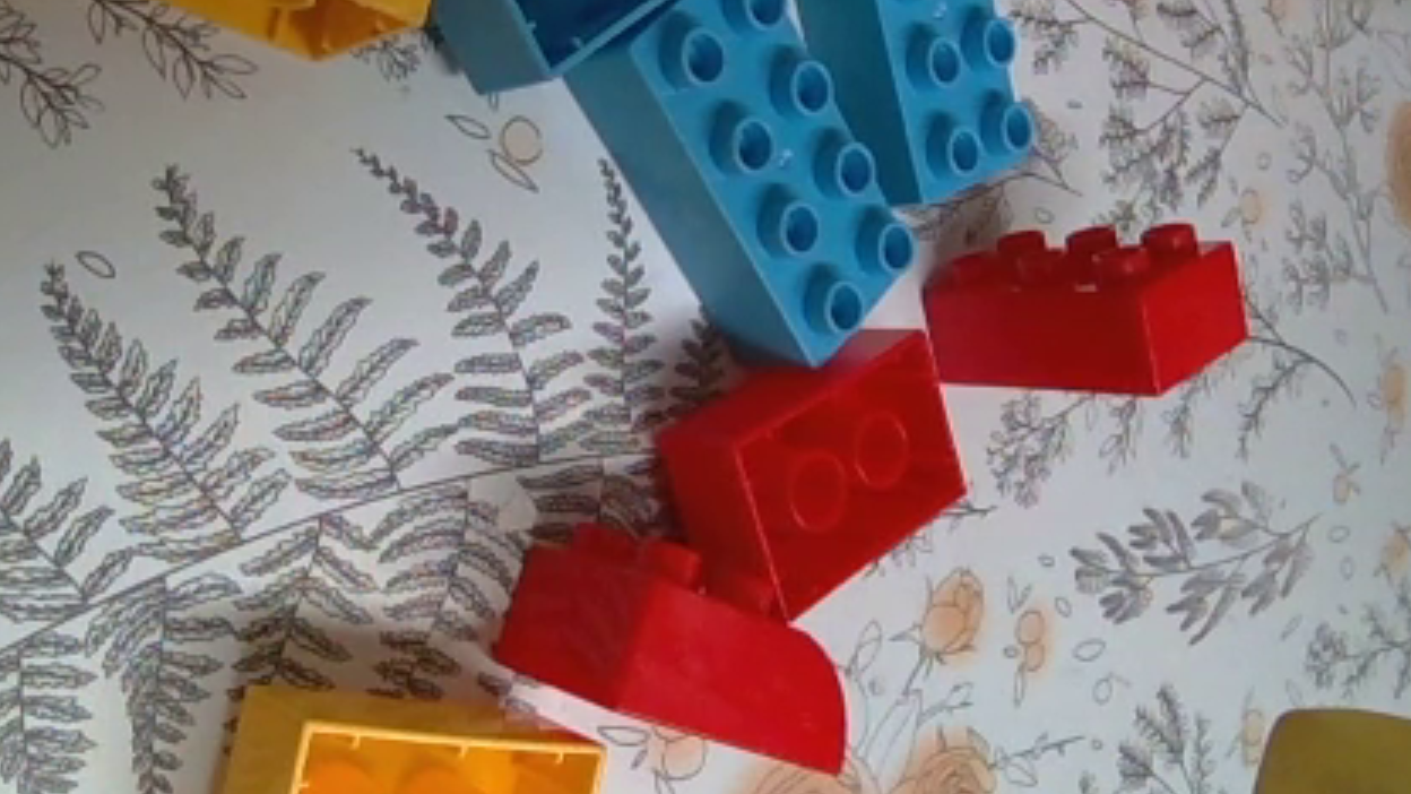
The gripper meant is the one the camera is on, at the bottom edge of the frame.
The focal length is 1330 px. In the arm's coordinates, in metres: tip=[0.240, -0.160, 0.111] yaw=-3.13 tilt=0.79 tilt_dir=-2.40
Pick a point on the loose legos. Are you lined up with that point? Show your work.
Loose legos: at (771, 55)
Going straight down, the gripper lands at: (151, 586)
Gap right in the image: about 0.093 m
Gap up in the image: about 0.077 m
Image right, in the arm's axes = (cos(yaw), sin(yaw)) = (cos(-3.13), sin(-3.13)) = (-1.000, -0.012)
Image up, in the arm's axes = (-sin(yaw), cos(yaw)) = (0.012, -1.000)
Move = gap right * image right + gap up * image up = 0.093 * (-1.000, -0.012) + 0.077 * (0.012, -1.000) = (-0.092, -0.078) m
New position = tip + move = (0.240, -0.160) + (-0.092, -0.078) = (0.148, -0.238) m
Distance to move = sqrt((-0.092)^2 + (-0.078)^2) = 0.121 m
Lined up (within 0.02 m)? 0.121 >= 0.02, so no
